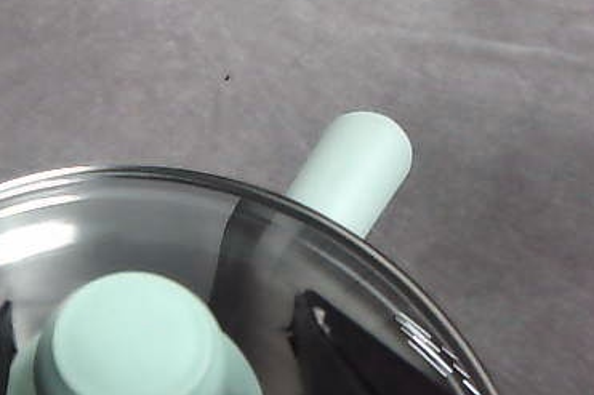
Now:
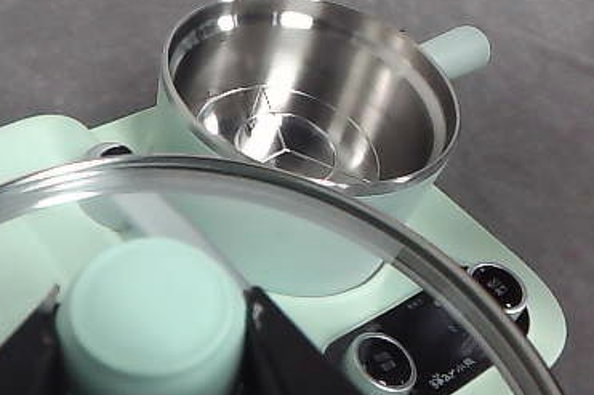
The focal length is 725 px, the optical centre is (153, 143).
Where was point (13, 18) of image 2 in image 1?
out of view
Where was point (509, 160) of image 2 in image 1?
[452, 249]
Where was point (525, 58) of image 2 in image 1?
[396, 65]
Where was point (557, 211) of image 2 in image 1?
[554, 318]
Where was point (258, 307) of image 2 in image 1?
on the gripper
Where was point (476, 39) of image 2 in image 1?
[389, 136]
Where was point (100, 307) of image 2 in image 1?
moved
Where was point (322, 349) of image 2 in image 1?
out of view
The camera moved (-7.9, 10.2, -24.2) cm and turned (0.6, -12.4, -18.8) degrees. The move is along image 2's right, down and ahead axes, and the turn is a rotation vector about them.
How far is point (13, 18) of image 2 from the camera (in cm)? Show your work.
Match in image 1: out of view, so can't triangulate
Depth ≈ 62.8 cm
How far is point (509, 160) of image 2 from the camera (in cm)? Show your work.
Match in image 1: (452, 249)
Lens distortion: small
Corrected for the turn = (452, 249) rotated by (-0.6, 12.4, 18.8) degrees = (594, 399)
Disparity in y = 399 - 160 = 239 px
Pixels from centre = 399 - 143 = 256 px
Depth = (focal length × move down - pixels from centre × move ahead) / disparity = (725 × 10.2 - 256 × (-24.2)) / 239 = (7395 - (-6195.2)) / 239 = 13590.2 / 239 = 56.9 cm
